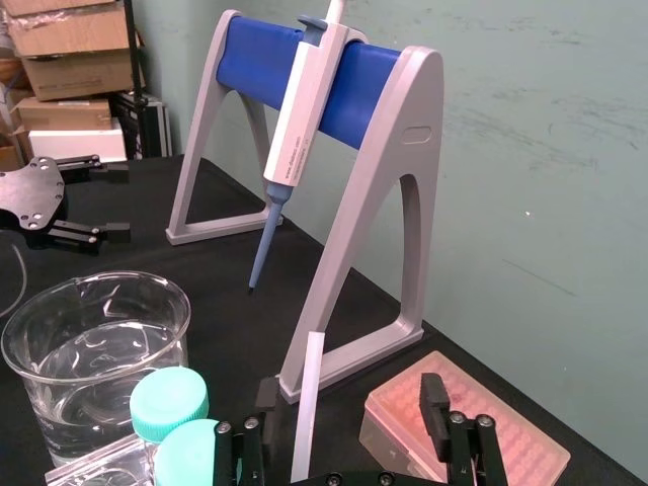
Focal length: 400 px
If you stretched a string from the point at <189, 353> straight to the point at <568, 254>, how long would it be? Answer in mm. 525 mm
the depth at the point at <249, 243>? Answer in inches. 21 in
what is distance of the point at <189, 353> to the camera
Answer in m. 0.37 m
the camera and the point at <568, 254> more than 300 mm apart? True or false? true
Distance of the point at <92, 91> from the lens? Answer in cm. 157 cm
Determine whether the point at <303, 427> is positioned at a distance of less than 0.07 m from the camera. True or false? false
